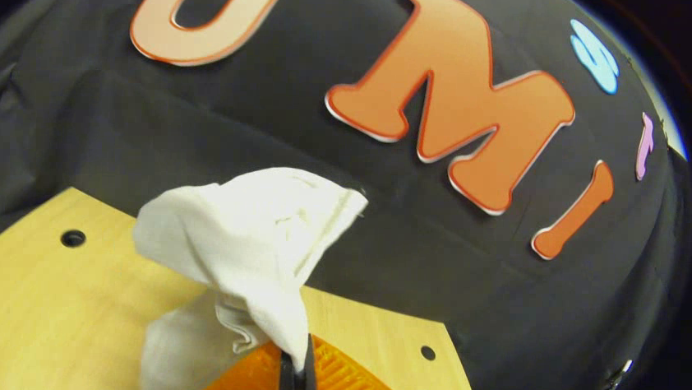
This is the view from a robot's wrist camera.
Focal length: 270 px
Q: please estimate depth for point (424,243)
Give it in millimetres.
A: Around 485 millimetres.
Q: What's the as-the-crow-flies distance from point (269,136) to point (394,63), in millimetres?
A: Around 220 millimetres.
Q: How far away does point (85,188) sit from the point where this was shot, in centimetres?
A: Around 38.7 centimetres.
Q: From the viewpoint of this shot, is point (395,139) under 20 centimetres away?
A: No.
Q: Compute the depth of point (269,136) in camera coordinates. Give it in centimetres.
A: Around 36.9 centimetres.
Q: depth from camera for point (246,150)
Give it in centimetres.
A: Around 38.0 centimetres.
